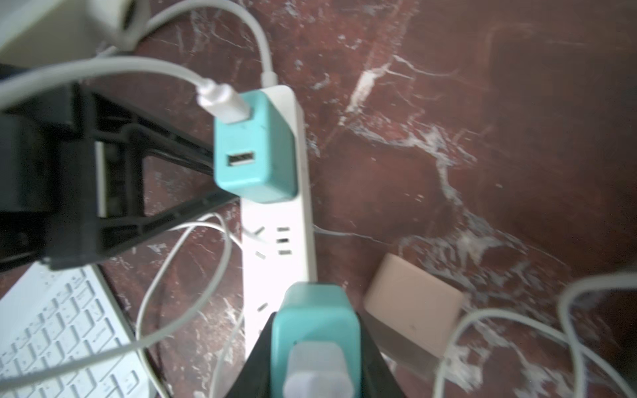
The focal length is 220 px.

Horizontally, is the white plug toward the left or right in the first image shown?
Left

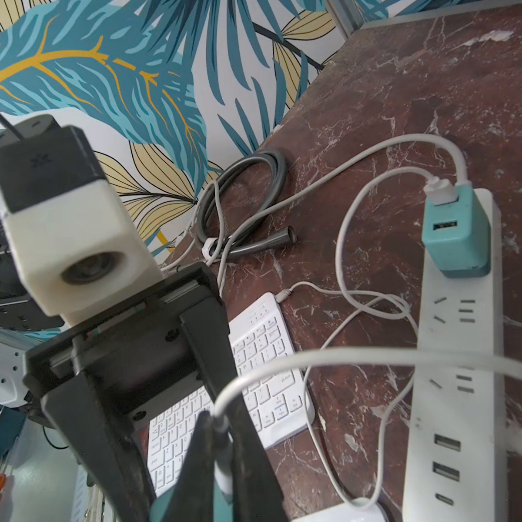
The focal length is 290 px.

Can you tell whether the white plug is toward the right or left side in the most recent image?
Right

